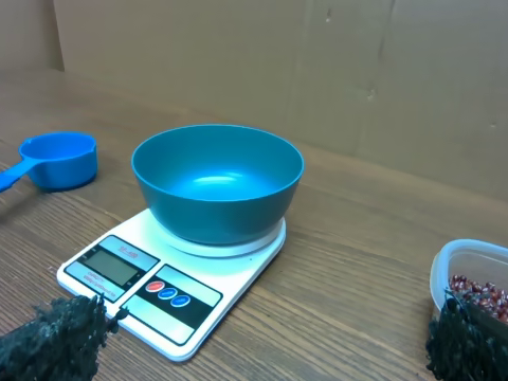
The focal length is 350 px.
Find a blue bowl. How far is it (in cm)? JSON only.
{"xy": [218, 170], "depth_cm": 42.0}
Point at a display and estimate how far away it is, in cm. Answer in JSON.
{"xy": [105, 264], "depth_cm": 31.5}
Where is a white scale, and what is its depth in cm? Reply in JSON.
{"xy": [176, 279], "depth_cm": 30.5}
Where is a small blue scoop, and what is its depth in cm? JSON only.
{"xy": [56, 170], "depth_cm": 42.1}
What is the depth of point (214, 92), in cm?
72.5
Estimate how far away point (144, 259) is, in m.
0.322
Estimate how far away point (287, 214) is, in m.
0.450
